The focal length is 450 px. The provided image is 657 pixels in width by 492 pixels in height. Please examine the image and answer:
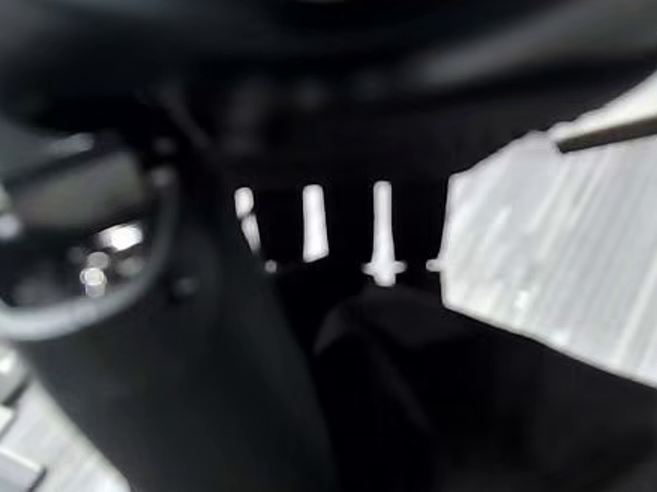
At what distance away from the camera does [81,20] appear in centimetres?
4.8

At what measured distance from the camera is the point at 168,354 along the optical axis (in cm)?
8.7

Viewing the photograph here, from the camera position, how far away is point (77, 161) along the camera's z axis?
0.066 m

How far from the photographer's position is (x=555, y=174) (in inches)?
51.03

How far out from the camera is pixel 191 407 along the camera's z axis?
93 millimetres

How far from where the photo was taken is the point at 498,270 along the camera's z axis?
3.944 ft

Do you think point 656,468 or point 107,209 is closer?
point 107,209

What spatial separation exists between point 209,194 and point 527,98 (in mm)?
52

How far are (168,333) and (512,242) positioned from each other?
4.191 feet

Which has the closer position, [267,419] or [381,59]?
[381,59]

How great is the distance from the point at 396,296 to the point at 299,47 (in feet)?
0.445

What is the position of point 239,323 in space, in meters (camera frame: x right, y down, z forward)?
(-0.019, 0.016, 0.096)

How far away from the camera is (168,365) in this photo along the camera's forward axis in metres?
0.088

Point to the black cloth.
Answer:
(539,474)

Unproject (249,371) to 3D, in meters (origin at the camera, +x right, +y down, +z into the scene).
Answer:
(-0.018, 0.028, 0.100)

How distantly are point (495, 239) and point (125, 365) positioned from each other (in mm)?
1322

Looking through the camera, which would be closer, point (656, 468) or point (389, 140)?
point (389, 140)

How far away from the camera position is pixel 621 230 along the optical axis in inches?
39.74
